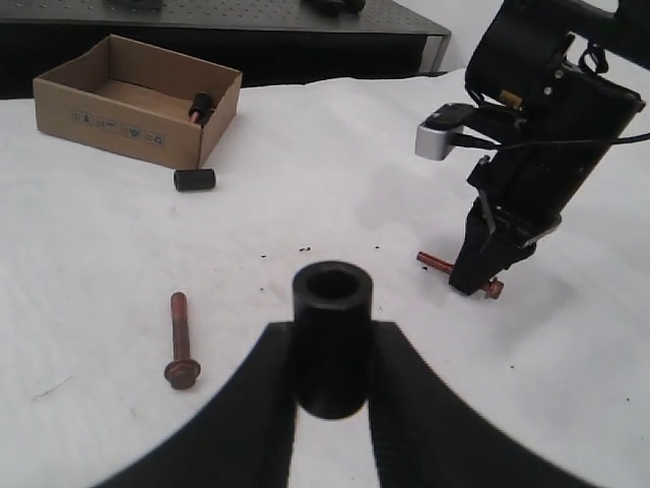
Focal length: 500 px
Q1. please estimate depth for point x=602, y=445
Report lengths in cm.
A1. Depth: 31.9 centimeters.

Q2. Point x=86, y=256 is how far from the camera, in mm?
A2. 345 millimeters from the camera.

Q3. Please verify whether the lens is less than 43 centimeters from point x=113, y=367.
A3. Yes

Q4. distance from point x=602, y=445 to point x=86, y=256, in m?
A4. Close to 0.358 meters.

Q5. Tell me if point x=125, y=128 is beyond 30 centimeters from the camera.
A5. Yes

